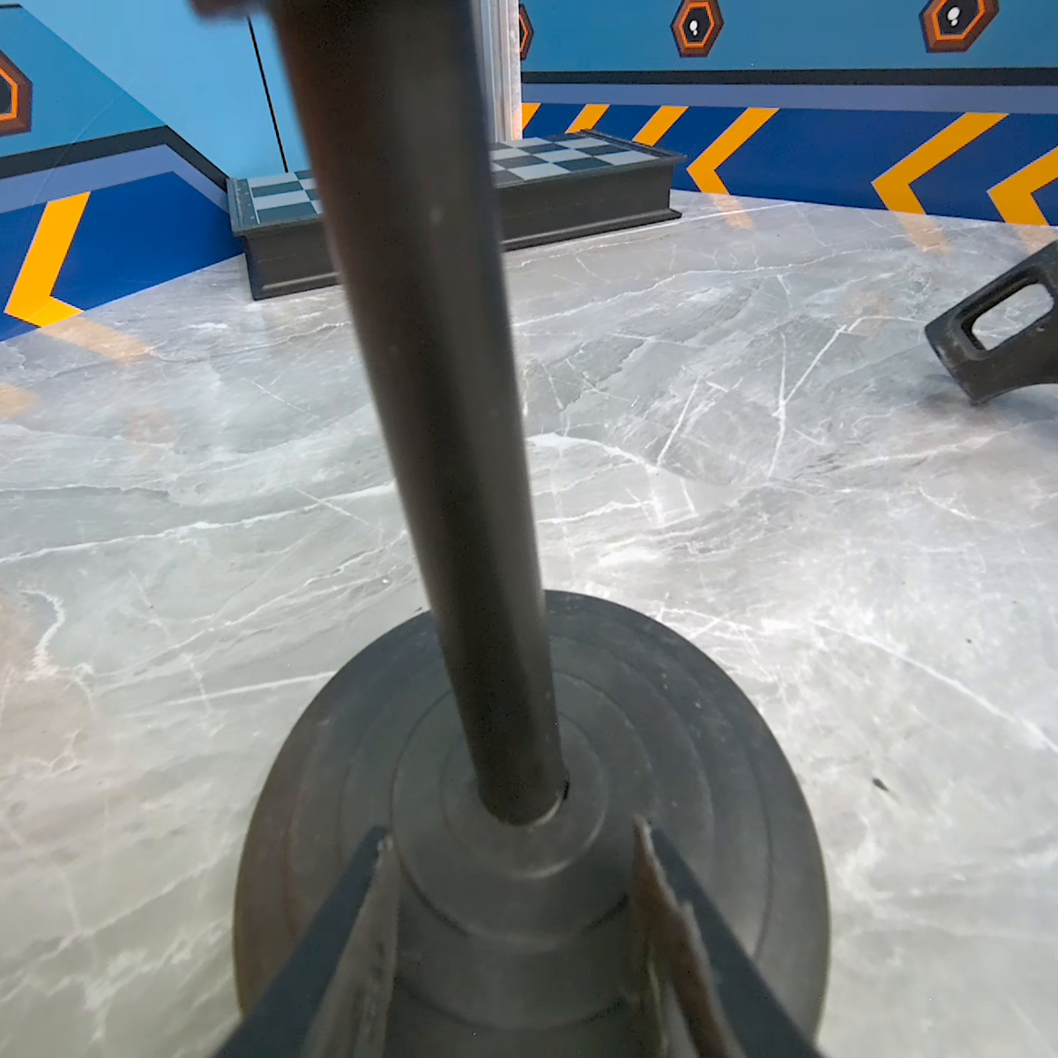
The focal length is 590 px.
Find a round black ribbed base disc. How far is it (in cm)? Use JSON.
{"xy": [513, 901], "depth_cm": 9.4}
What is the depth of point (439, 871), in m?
0.097
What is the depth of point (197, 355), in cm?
31.7
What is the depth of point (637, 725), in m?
0.115
